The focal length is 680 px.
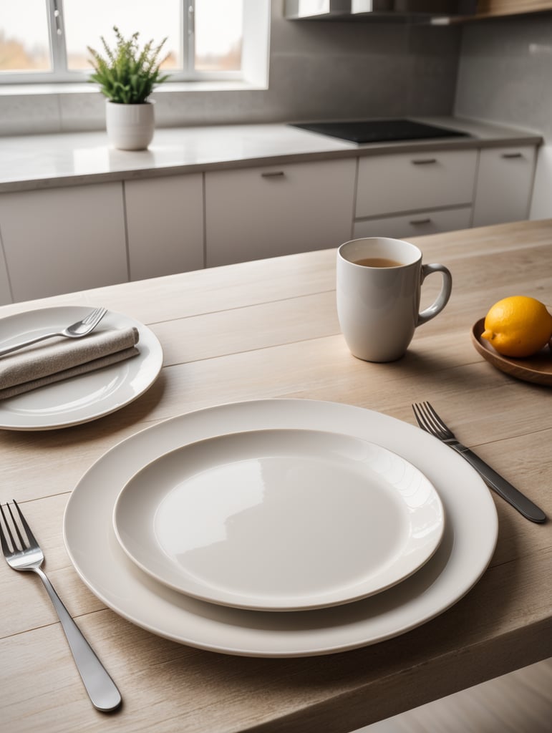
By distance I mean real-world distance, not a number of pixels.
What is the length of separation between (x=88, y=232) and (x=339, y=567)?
5.73ft

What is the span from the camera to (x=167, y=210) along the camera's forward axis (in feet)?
7.07

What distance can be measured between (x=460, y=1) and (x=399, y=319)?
7.84 feet

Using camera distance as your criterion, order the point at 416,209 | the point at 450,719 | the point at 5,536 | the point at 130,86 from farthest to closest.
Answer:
the point at 416,209 > the point at 130,86 > the point at 450,719 > the point at 5,536

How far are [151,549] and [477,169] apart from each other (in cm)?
258

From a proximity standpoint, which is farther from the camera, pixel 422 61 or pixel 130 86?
pixel 422 61

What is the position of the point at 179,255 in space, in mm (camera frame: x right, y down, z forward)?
(-322, -369, 2252)

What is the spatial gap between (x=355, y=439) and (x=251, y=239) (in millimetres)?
1806

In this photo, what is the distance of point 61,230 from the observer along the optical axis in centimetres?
201

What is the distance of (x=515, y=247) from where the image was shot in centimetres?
130

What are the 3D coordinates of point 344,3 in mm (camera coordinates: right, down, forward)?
(258, -1375, 2561)

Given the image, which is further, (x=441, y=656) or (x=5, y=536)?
(x=5, y=536)

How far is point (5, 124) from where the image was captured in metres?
2.51

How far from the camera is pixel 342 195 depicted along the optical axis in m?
2.49

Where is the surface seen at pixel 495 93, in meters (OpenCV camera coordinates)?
(1.01, -1.26, 3.10)

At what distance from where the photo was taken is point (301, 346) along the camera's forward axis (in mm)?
910

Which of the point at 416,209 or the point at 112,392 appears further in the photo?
the point at 416,209

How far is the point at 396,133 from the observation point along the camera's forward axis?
2684 millimetres

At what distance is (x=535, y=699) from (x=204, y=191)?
5.53ft

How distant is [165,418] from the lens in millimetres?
744

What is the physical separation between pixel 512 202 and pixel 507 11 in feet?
2.43

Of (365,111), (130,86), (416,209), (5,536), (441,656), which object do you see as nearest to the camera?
(441,656)

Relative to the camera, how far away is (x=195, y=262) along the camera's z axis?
2.30m
